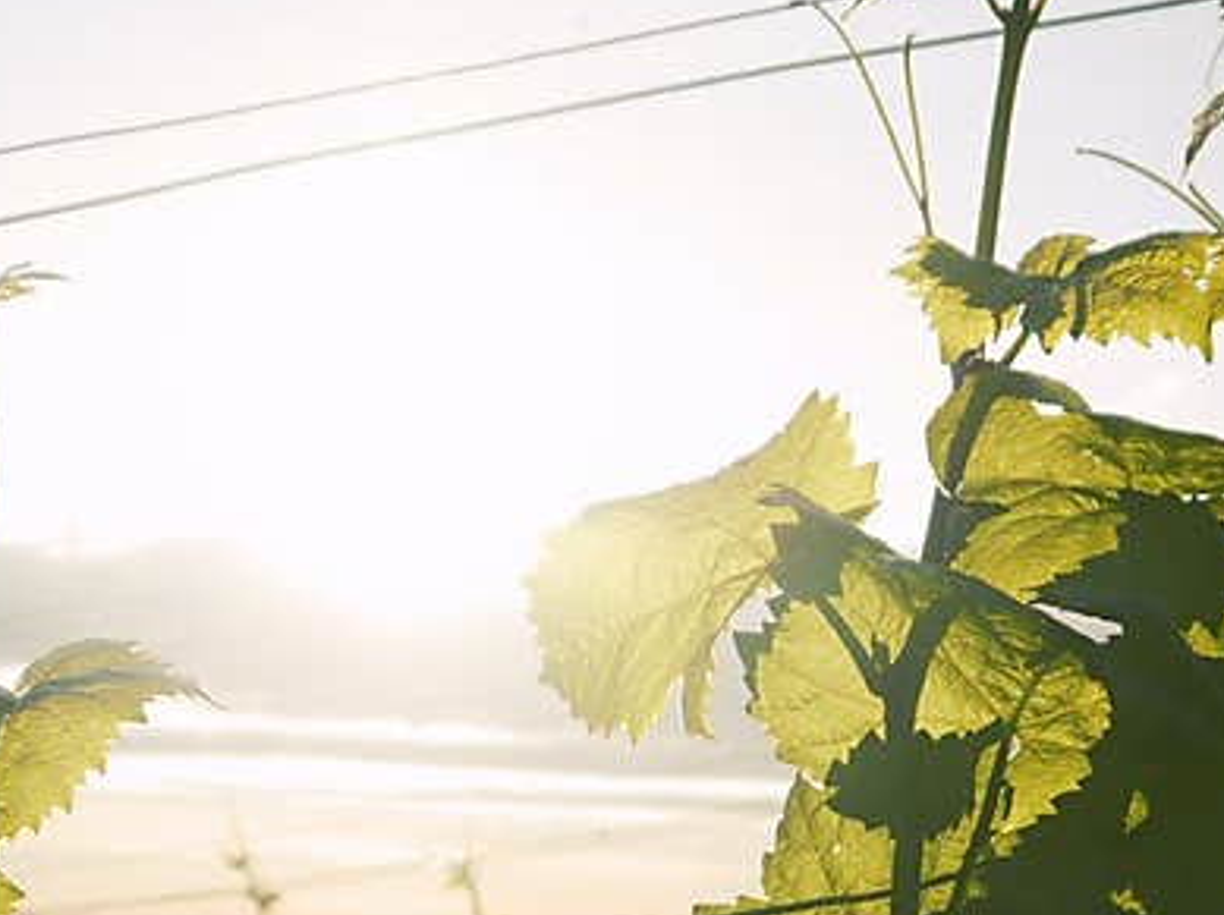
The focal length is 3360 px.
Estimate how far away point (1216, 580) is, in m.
0.82
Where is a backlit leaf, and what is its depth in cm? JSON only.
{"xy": [678, 573], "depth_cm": 85.0}
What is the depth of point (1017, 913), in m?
0.76
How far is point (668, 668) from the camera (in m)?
0.86
